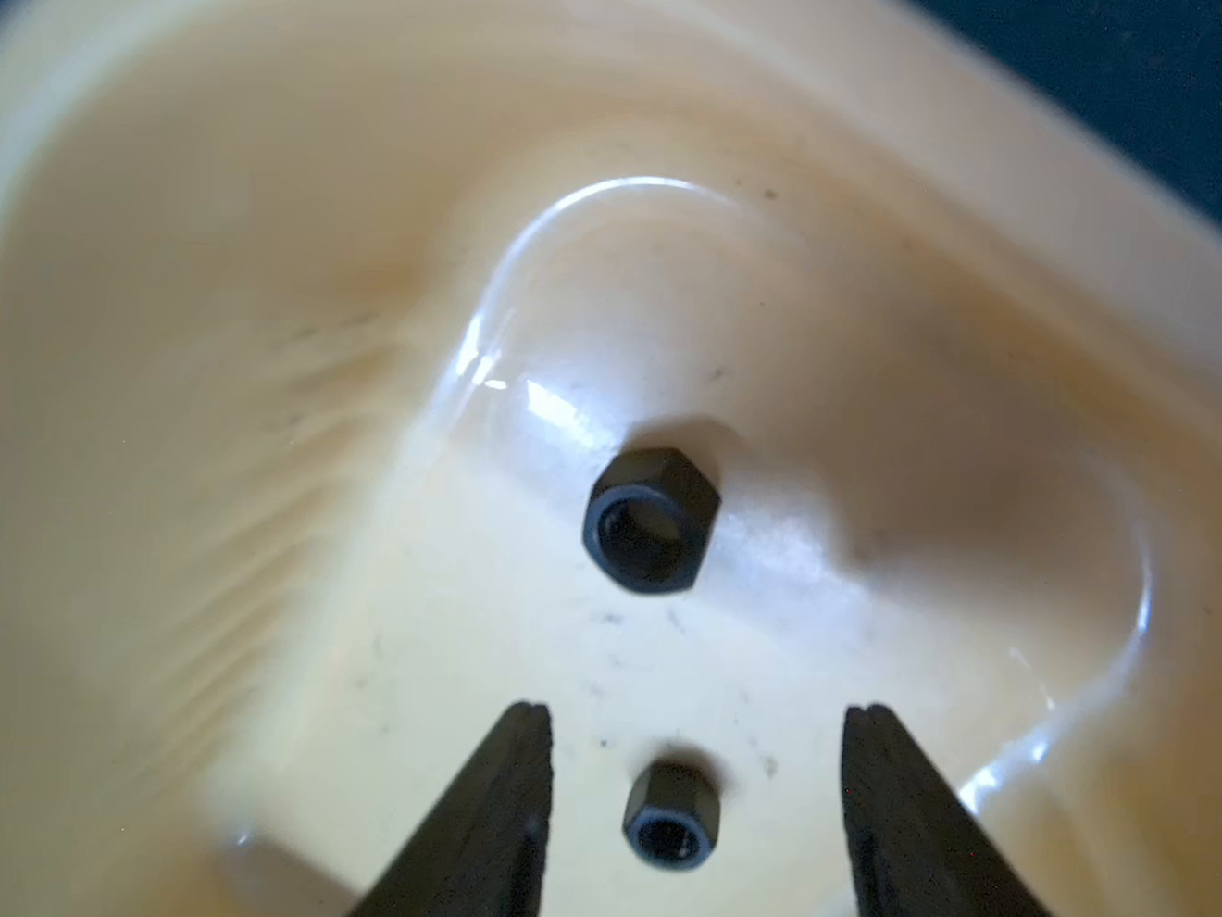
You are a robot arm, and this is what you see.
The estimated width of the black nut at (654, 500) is 0.020 meters.
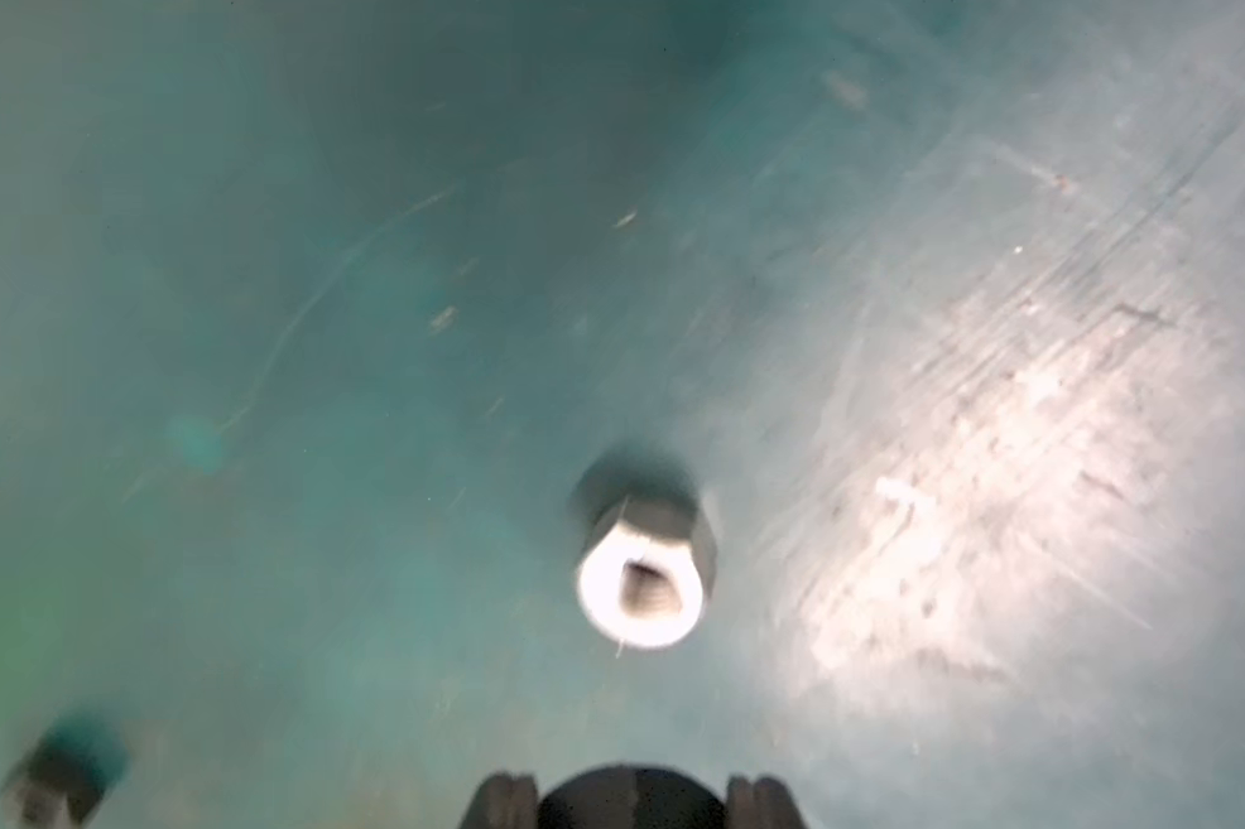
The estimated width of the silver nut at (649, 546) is 0.024 meters.
